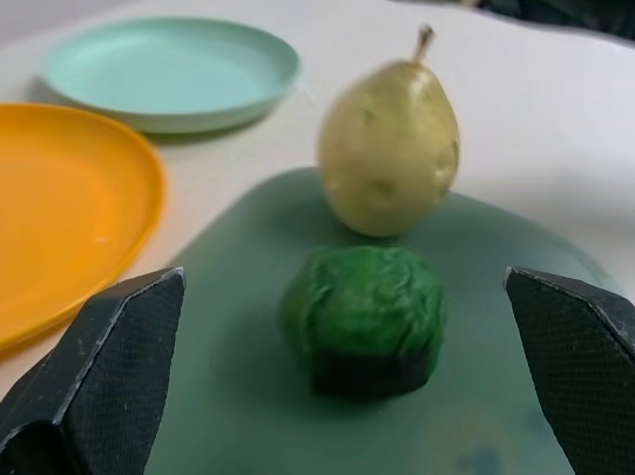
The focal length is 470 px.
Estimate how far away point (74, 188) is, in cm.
26.7
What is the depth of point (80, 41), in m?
0.392
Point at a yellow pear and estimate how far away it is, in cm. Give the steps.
Pixel: (390, 133)
Edge pixels: (329, 200), (449, 101)
Size in pixels = √((449 - 329)² + (200 - 101)²) = 156 px
Physical size ≈ 7.2 cm
Distance from the camera = focal length × physical size / size in pixels = 470 × 7.2 / 156 = 21.7 cm
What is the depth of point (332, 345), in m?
0.150
